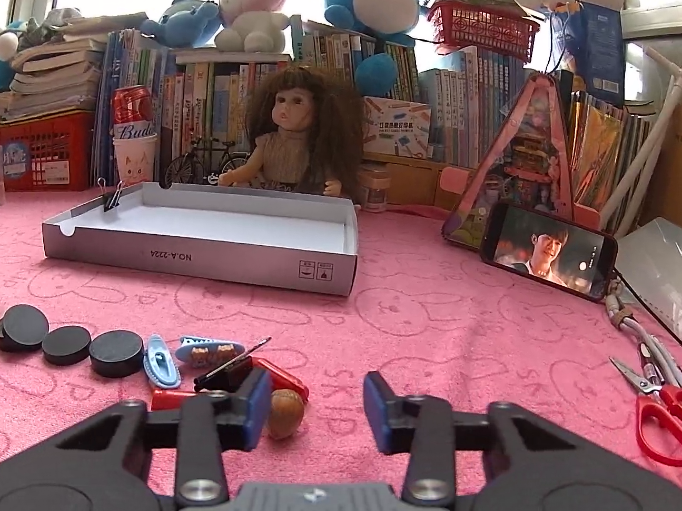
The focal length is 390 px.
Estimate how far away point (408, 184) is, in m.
0.646
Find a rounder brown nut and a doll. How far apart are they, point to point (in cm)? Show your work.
Rounder brown nut: at (287, 404), depth ~ 17.2 cm
Doll: at (302, 117), depth ~ 53.0 cm
Offset in the image plane ~ 29.4 cm
Depth offset = 53.0 - 17.2 = 35.8 cm
Distance = sqrt(offset in the image plane**2 + depth offset**2) = sqrt(29.4**2 + 35.8**2) = 46.3 cm
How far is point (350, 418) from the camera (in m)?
0.192
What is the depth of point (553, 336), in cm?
29.0
